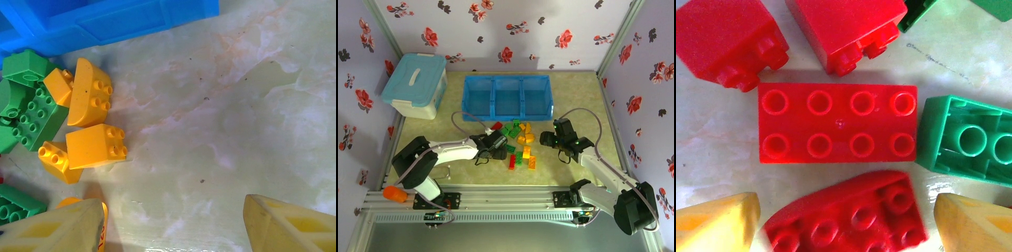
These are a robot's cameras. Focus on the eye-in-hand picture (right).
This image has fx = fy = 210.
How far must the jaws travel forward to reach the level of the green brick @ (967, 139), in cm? 0.7
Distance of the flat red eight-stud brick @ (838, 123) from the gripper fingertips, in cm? 3.5
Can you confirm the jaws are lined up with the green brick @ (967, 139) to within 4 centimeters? no
